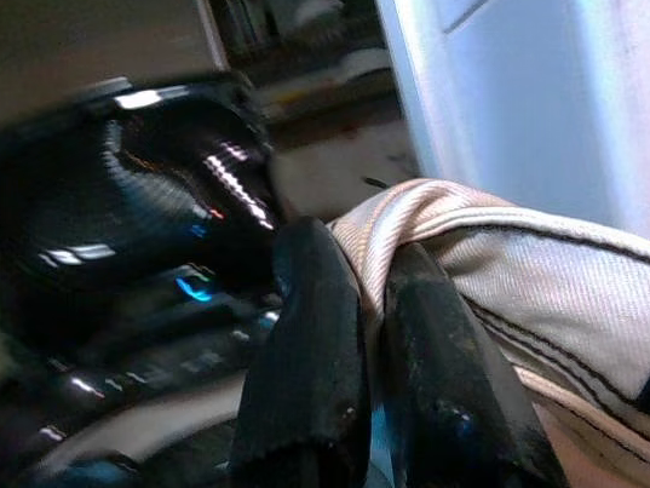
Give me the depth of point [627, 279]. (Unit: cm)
Measured from the camera, point [627, 279] is 7.5 cm away.
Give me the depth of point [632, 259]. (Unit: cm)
Measured from the camera, point [632, 259] is 7.5 cm away.
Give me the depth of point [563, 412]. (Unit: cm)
Measured from the camera, point [563, 412] is 8.3 cm away.
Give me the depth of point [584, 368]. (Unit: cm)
Measured from the camera, point [584, 368] is 8.3 cm away.
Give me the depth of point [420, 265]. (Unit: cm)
Measured from the camera, point [420, 265] is 7.7 cm away.
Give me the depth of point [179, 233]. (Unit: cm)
Measured from the camera, point [179, 233] is 72.8 cm away.
